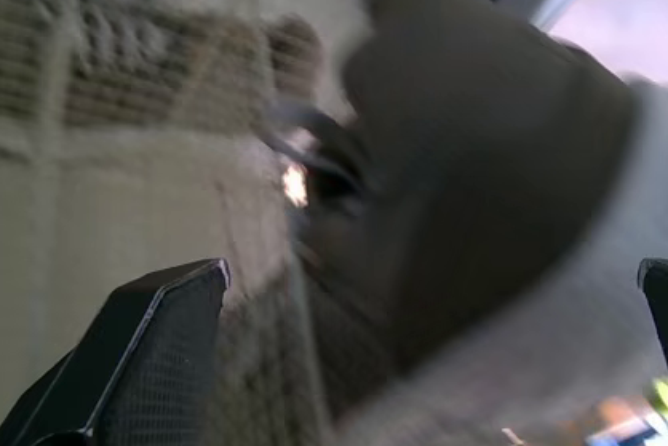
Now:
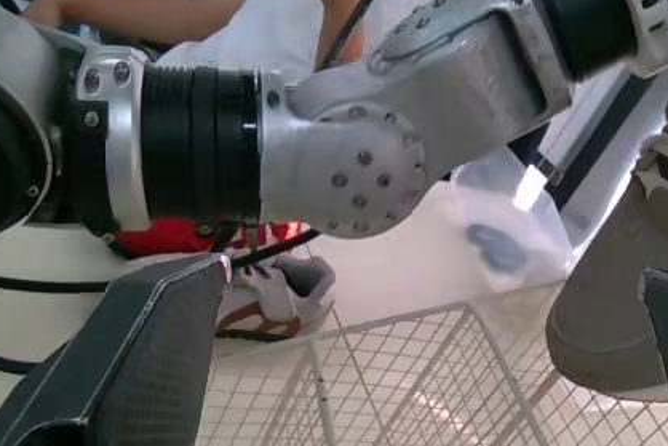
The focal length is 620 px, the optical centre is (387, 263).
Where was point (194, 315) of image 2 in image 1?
on the gripper
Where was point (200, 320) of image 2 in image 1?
on the gripper
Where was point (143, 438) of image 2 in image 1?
on the gripper
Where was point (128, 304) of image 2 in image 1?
on the gripper
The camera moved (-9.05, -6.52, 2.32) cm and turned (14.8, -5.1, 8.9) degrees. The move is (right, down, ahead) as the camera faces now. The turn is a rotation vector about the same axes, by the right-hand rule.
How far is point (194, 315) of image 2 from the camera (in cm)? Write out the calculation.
In image 1: it moves with the camera, so can't triangulate
Depth by eye ≈ 8.8 cm
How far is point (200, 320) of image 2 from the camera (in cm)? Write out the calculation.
In image 1: it moves with the camera, so can't triangulate
Depth by eye ≈ 9.1 cm
